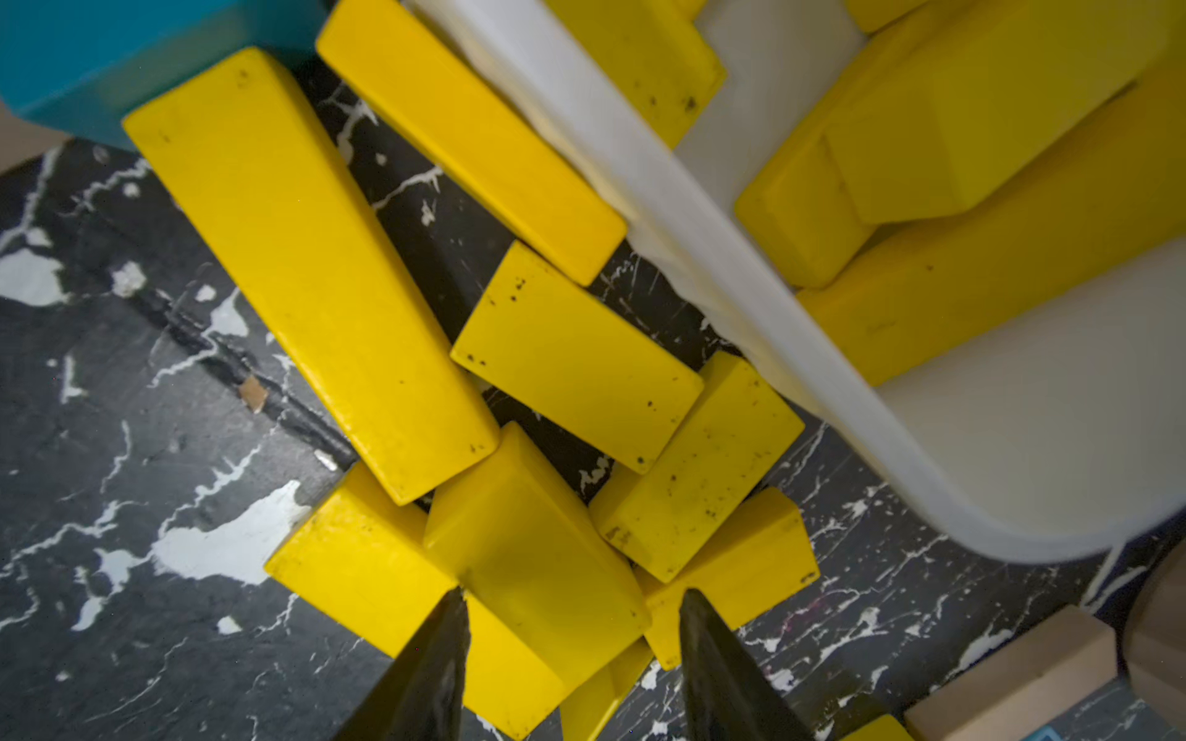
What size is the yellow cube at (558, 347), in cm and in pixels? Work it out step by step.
Actual size ≈ 5.9 cm
Edge pixels: (480, 298), (679, 423)
Size in the image = √((679 − 480)² + (423 − 298)²) = 235 px
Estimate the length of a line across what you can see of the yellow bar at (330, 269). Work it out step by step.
Actual size ≈ 3.0 cm
Edge pixels: (262, 317), (383, 232)
Size in the image = √((383 − 262)² + (317 − 232)²) = 148 px
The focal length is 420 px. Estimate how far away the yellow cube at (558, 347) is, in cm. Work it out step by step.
Depth = focal length × actual size ÷ size in the image = 420 × 5.9 ÷ 235 = 10.5 cm
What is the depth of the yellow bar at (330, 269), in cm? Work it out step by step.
Depth = focal length × actual size ÷ size in the image = 420 × 3.0 ÷ 148 = 8.5 cm
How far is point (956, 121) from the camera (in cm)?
7.7
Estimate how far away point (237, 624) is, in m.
0.119
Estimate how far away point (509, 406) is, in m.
0.117
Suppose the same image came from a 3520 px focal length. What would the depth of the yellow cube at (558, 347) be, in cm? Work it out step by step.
Depth = focal length × actual size ÷ size in the image = 3520 × 5.9 ÷ 235 = 88.4 cm
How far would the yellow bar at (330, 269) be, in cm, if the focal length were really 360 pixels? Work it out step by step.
Depth = focal length × actual size ÷ size in the image = 360 × 3.0 ÷ 148 = 7.3 cm
